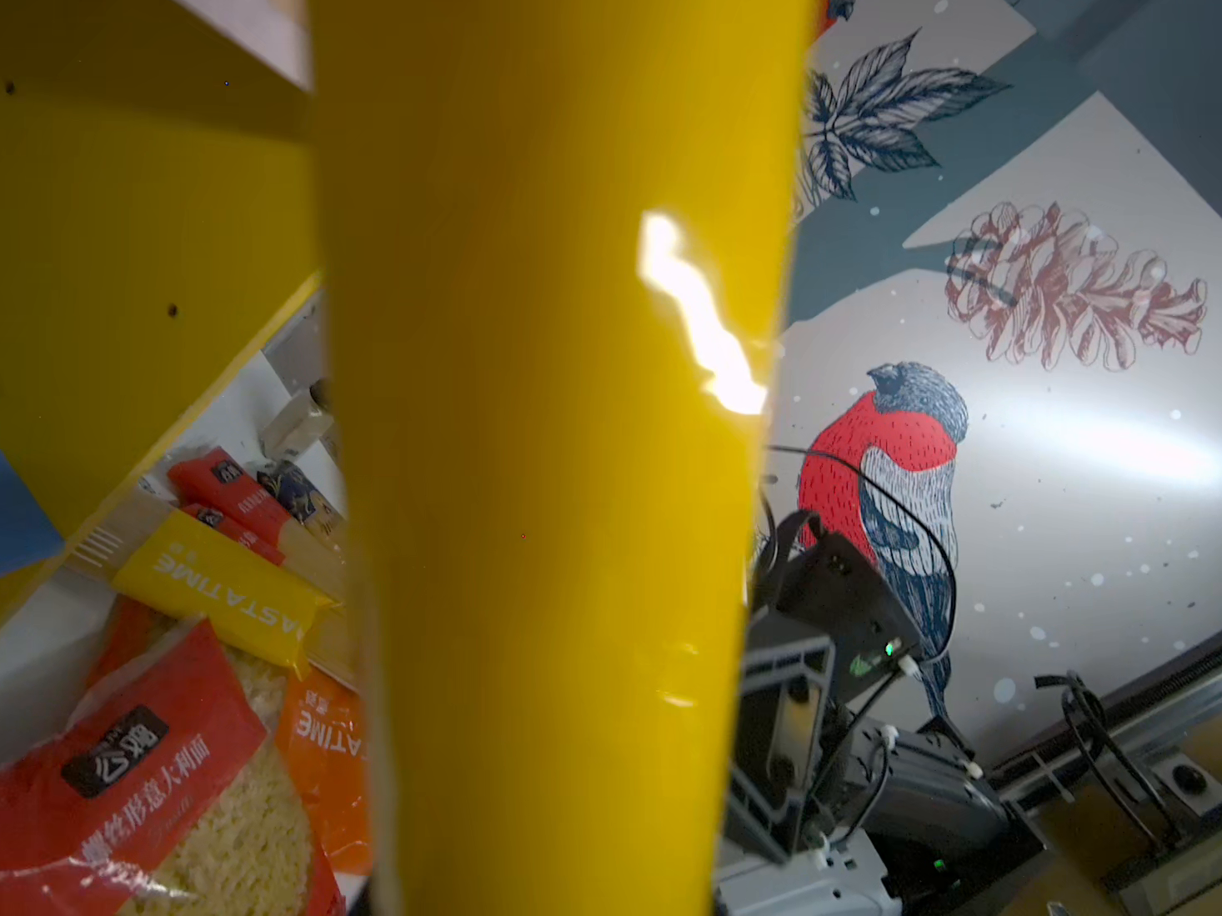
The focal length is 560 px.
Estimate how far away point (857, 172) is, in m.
0.65
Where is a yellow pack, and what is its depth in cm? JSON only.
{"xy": [191, 573], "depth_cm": 43.1}
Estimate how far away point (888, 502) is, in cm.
65.8
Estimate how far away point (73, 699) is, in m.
0.37
